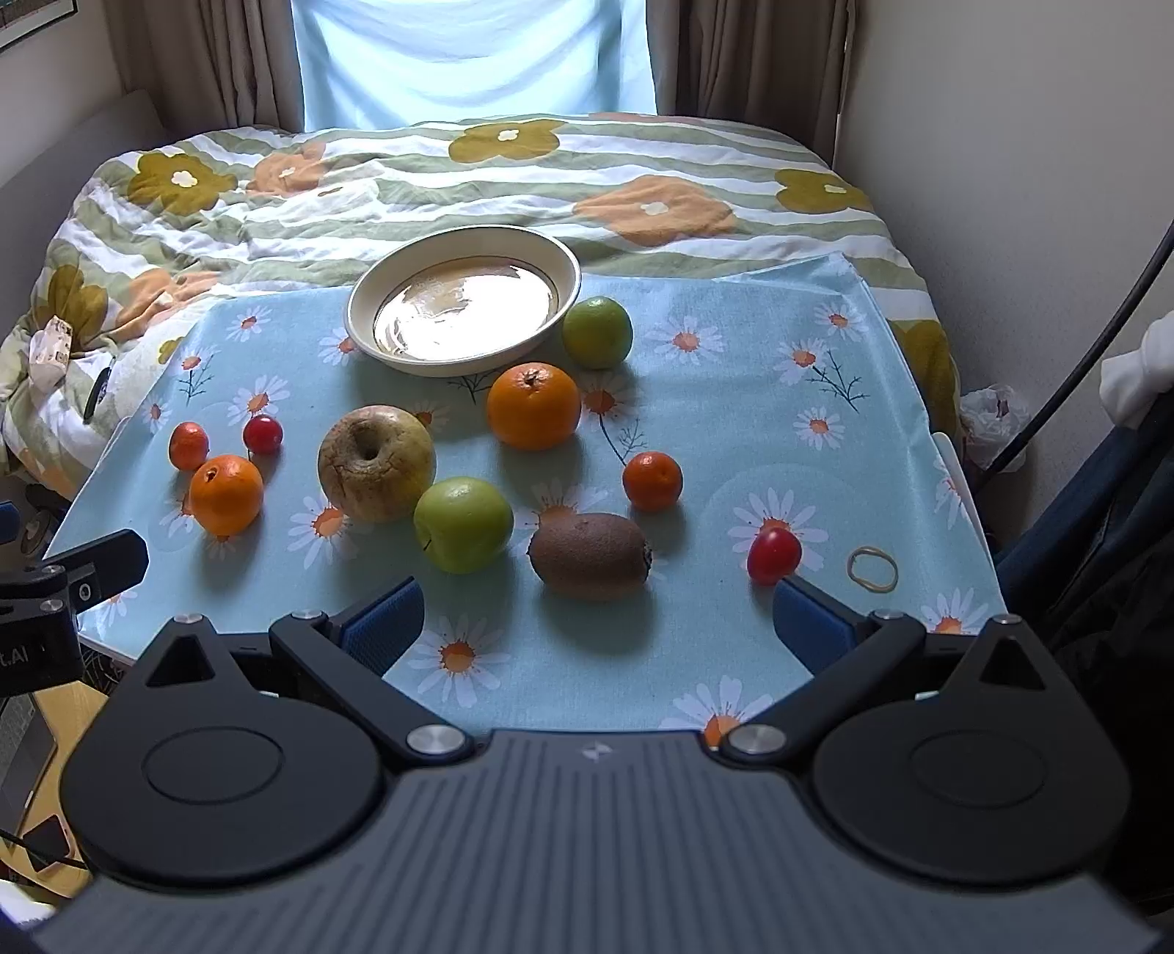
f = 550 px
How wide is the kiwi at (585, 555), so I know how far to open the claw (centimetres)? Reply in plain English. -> To fit around the kiwi at (585, 555), the fingers should spread 4.7 cm.
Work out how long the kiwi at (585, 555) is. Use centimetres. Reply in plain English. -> Based on the photo, the length of the kiwi at (585, 555) is estimated at 6.6 cm.
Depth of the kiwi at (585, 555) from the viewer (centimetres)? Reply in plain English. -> From the viewpoint of this photo, the kiwi at (585, 555) is 28.6 cm away.
